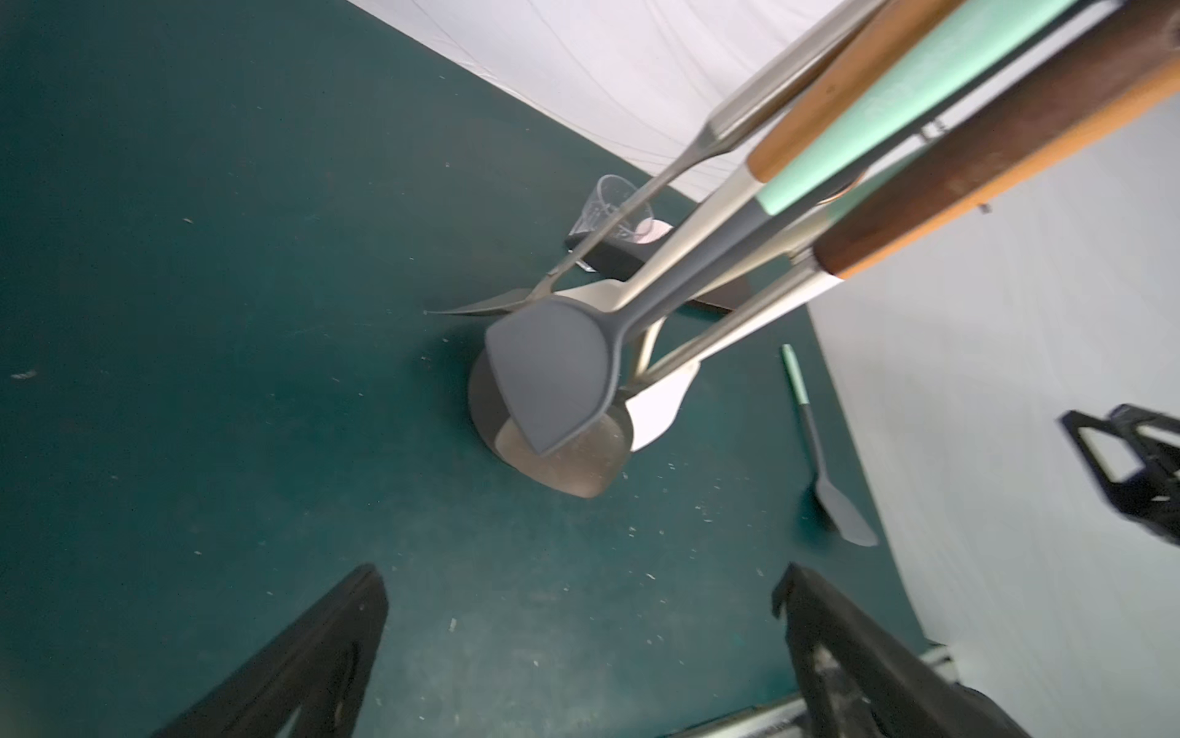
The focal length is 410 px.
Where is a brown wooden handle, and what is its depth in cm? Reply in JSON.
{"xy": [1063, 93], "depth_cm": 11.5}
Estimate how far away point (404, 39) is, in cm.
52.1
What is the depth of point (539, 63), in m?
0.582
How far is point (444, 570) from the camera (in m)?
0.316
